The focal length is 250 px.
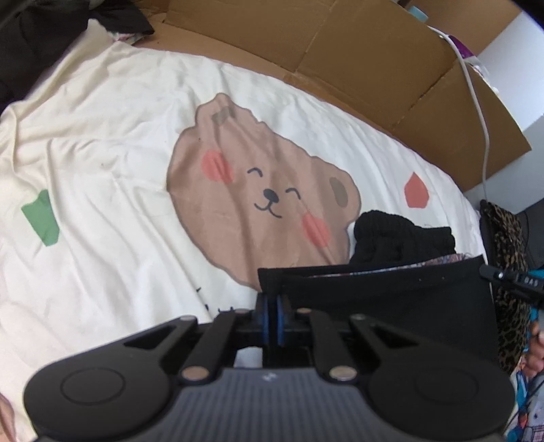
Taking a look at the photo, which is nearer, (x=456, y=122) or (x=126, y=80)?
(x=126, y=80)

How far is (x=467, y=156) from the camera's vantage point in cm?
37.0

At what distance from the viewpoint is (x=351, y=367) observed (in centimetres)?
6.2

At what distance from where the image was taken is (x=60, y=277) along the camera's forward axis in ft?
0.44

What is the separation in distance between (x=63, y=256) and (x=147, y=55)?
0.867 feet

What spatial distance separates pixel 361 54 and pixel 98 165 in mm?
389

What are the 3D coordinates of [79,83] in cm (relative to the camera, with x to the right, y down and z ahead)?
(-20.7, -16.6, 17.6)

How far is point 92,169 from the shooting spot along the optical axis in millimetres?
170

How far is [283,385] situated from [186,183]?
0.581 ft

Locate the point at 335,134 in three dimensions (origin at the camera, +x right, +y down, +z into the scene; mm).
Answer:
(87, -132, 302)

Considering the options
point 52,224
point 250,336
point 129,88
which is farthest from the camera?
point 129,88

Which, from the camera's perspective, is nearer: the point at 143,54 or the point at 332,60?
the point at 143,54

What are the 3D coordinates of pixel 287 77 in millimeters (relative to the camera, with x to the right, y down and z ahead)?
(30, -260, 354)

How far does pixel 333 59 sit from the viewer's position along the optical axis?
0.33 metres

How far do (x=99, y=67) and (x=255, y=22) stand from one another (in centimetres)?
26.2

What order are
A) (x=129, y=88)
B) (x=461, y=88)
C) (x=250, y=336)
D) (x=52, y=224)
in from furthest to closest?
(x=461, y=88) → (x=129, y=88) → (x=52, y=224) → (x=250, y=336)

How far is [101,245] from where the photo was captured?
15.5 centimetres

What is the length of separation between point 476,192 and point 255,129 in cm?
50.1

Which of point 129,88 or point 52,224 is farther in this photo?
point 129,88

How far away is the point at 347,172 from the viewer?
0.28m

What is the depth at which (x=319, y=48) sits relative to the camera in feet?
1.04

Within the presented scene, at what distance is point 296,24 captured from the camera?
293mm

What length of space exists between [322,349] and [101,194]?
191 millimetres
